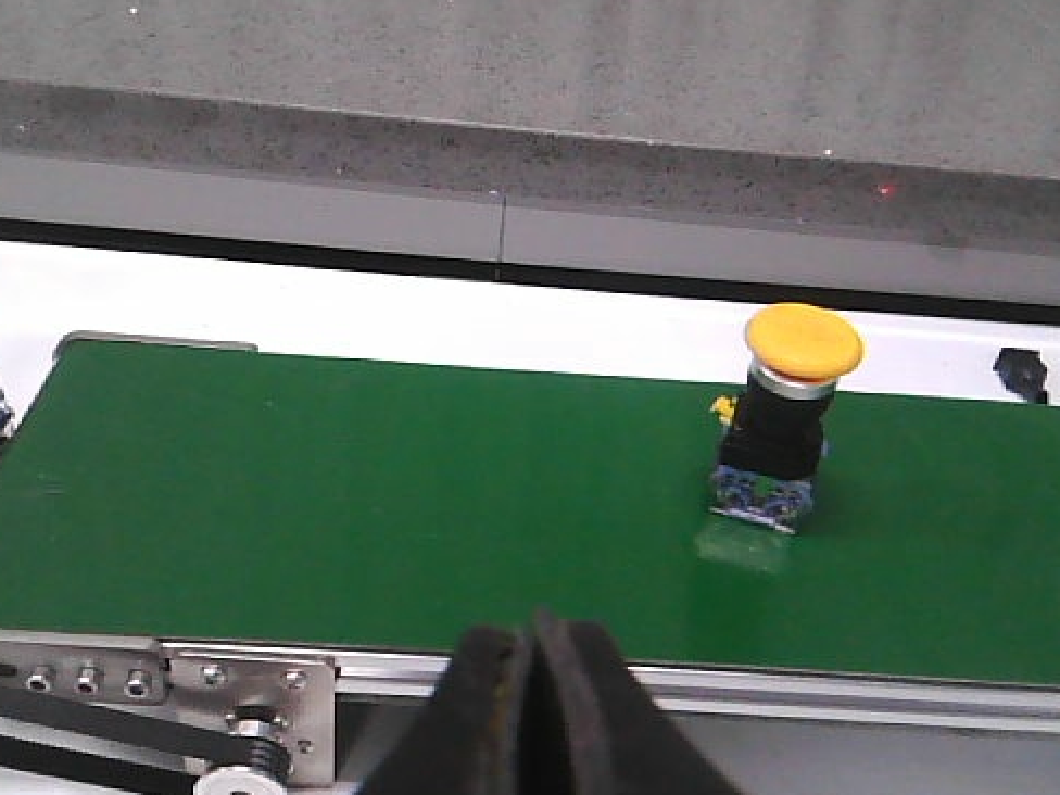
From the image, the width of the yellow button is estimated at 3.8 cm.
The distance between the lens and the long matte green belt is 37.1 cm.
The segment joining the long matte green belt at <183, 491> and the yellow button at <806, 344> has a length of 21.8 cm.
